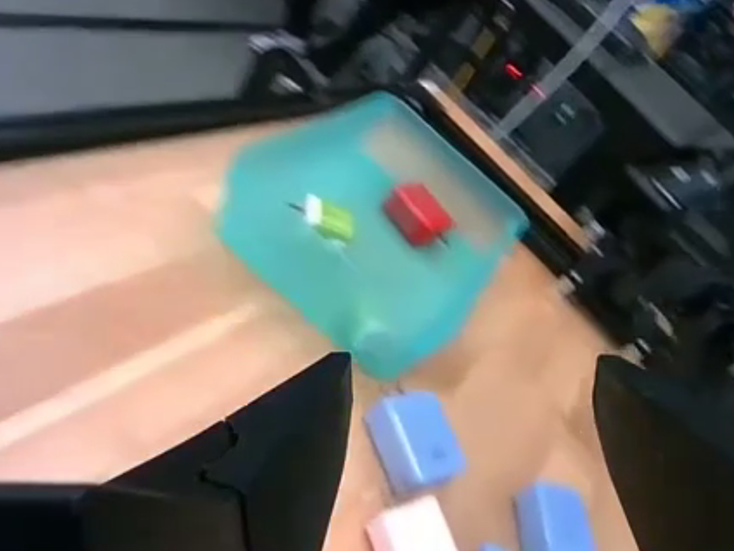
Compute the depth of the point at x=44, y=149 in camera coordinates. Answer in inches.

14.5 inches

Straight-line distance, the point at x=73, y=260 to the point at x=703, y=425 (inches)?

13.4 inches

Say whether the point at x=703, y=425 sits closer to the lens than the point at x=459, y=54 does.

yes

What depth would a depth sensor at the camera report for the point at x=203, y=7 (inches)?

94.6 inches

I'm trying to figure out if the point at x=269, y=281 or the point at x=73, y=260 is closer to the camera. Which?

the point at x=73, y=260

